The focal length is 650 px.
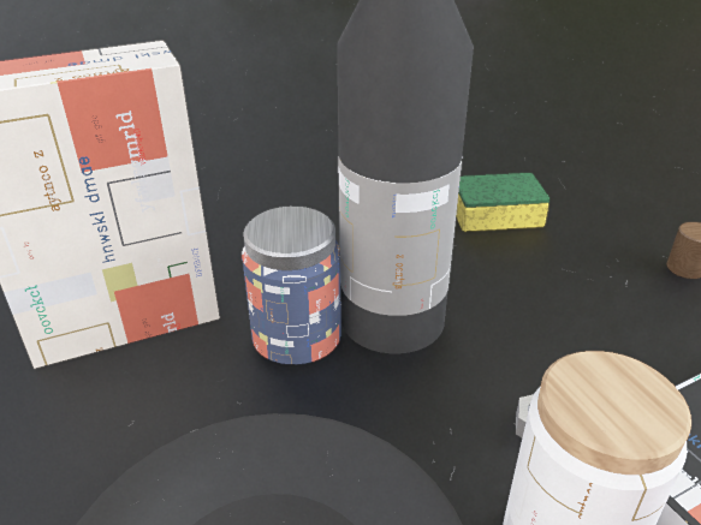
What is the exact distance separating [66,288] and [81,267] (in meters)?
0.021

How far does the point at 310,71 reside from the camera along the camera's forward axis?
1048 millimetres

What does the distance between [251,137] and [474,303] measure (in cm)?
41.4

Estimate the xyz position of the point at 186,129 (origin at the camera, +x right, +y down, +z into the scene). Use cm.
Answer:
(-11.4, -9.3, 45.3)

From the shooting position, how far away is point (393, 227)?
45.2cm

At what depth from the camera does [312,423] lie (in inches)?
17.25

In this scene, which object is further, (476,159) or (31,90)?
(476,159)

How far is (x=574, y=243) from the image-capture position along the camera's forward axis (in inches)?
25.52

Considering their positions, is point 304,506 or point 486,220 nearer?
point 304,506

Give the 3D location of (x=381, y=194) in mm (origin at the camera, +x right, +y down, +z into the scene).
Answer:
(21, -46, 439)

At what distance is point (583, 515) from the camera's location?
0.316 metres

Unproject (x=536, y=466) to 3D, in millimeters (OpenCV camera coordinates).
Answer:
(93, 102, 327)

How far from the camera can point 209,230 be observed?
67.0 centimetres

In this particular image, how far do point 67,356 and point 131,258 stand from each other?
3.92 inches

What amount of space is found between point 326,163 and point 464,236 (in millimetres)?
214

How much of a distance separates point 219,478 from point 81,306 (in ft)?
0.586

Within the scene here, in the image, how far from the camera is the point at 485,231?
666mm

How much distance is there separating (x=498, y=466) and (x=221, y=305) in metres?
0.269

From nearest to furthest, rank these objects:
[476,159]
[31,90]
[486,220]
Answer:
[31,90] → [486,220] → [476,159]

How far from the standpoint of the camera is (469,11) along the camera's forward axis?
1.329 metres

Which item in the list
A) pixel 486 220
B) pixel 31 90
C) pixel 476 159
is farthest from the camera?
pixel 476 159

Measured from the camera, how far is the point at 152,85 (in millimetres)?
428
